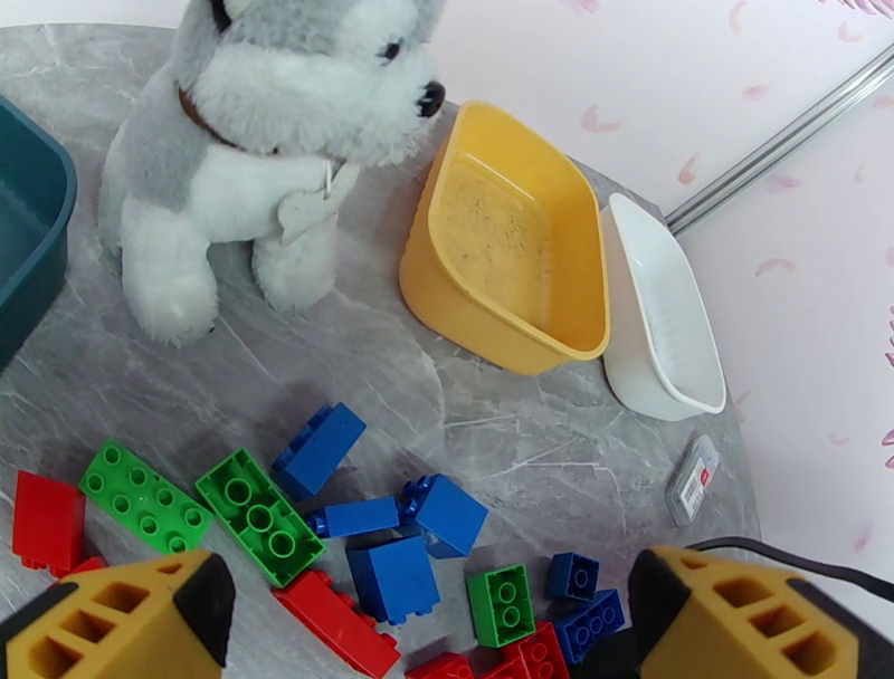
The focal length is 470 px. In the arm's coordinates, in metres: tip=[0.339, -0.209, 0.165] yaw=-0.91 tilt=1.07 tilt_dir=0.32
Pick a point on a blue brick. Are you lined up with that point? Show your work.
Blue brick: pixel (314, 453)
Where the gripper would land if lowered vertically: (283, 575)
Gap right in the picture ≈ 0.009 m
Gap up in the picture ≈ 0.060 m
Picture right, in the arm's axes = (cos(yaw), sin(yaw)) = (cos(-0.91), sin(-0.91)) = (0.614, -0.790)
Picture up, in the arm's axes = (-sin(yaw), cos(yaw)) = (0.790, 0.614)
Move = gap right × picture right + gap up × picture up = 0.009 × (0.614, -0.790) + 0.060 × (0.790, 0.614) = (0.053, 0.030) m
Goal = tip + move = (0.339, -0.209) + (0.053, 0.030) = (0.392, -0.179) m
Length of the move = √(0.053² + 0.030²) = 0.061 m
Lined up (within 0.02 m)? 0.061 ≥ 0.02, so no
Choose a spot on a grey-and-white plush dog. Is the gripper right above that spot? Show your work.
Grey-and-white plush dog: pixel (277, 97)
Where the gripper would land if lowered vertically: (283, 575)
Gap right in the picture ≈ -0.060 m
Gap up in the picture ≈ 0.129 m
Picture right, in the arm's axes = (cos(yaw), sin(yaw)) = (cos(-0.91), sin(-0.91)) = (0.614, -0.790)
Picture up, in the arm's axes = (-sin(yaw), cos(yaw)) = (0.790, 0.614)
Move = gap right × picture right + gap up × picture up = -0.060 × (0.614, -0.790) + 0.129 × (0.790, 0.614) = (0.065, 0.127) m
Goal = tip + move = (0.339, -0.209) + (0.065, 0.127) = (0.404, -0.082) m
Length of the move = √(0.065² + 0.127²) = 0.143 m
Lined up (within 0.02 m)? 0.143 ≥ 0.02, so no
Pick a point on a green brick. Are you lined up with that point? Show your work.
Green brick: pixel (240, 494)
Where the gripper would land if lowered vertically: (283, 575)
Gap right in the picture ≈ -0.023 m
Gap up in the picture ≈ 0.037 m
Picture right, in the arm's axes = (cos(yaw), sin(yaw)) = (cos(-0.91), sin(-0.91)) = (0.614, -0.790)
Picture up, in the arm's axes = (-sin(yaw), cos(yaw)) = (0.790, 0.614)
Move = gap right × picture right + gap up × picture up = -0.023 × (0.614, -0.790) + 0.037 × (0.790, 0.614) = (0.015, 0.041) m
Goal = tip + move = (0.339, -0.209) + (0.015, 0.041) = (0.354, -0.168) m
Length of the move = √(0.015² + 0.041²) = 0.044 m
Lined up (within 0.02 m)? 0.044 ≥ 0.02, so no
